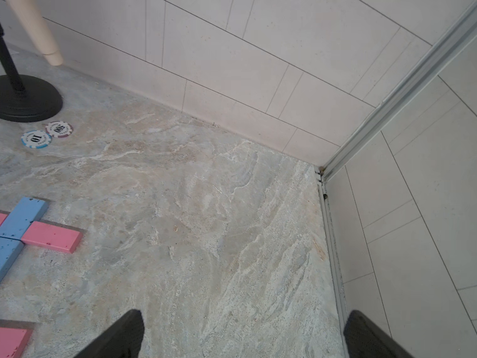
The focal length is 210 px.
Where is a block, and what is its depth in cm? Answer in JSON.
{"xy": [29, 211], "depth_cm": 30.8}
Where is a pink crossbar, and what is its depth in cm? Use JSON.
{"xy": [47, 236], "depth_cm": 29.9}
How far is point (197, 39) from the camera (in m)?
0.447
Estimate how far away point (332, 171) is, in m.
0.632
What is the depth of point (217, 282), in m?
0.360
